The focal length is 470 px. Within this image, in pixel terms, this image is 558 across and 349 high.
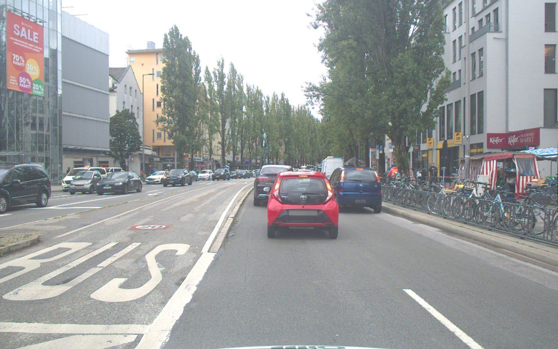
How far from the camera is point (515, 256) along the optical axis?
28.2ft

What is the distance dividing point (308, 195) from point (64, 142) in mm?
56291

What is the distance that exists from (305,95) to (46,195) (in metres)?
24.0

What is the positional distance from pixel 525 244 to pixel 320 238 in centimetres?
415

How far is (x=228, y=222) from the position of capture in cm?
1281

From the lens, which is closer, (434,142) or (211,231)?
(211,231)

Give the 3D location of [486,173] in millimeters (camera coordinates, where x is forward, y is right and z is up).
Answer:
(23801, 10289, -86)

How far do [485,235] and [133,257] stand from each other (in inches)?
293

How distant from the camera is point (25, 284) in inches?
244

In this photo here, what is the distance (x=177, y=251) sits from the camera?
28.6 ft

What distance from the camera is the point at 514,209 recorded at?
1056cm

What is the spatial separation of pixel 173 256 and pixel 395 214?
11.0 meters

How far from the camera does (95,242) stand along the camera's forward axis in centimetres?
948

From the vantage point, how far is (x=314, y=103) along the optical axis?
130 feet

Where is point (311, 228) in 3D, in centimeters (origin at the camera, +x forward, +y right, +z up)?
(1055, 62, -122)

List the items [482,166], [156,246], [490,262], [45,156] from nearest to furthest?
[490,262] → [156,246] → [482,166] → [45,156]

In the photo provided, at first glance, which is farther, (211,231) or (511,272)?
(211,231)

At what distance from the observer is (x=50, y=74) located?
159 ft

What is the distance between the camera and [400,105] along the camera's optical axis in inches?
1399

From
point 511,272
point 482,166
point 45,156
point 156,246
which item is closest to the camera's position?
point 511,272

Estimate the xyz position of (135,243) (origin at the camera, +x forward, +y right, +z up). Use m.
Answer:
(9.45, -2.99, -1.38)

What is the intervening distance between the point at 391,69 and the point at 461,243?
27224 millimetres

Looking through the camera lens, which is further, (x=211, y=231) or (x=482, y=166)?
(x=482, y=166)
